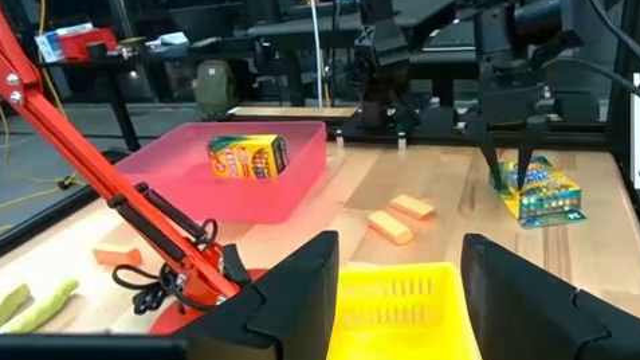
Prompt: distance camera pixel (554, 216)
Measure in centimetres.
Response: Maybe 47.2 cm.

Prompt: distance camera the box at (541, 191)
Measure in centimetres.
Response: Maybe 47.6 cm.

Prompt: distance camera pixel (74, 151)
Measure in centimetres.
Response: Maybe 34.7 cm.

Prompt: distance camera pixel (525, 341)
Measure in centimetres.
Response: Maybe 7.1 cm.

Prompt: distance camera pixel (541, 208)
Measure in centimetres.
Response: Maybe 47.2 cm.

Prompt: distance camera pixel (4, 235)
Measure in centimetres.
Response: Maybe 60.0 cm.

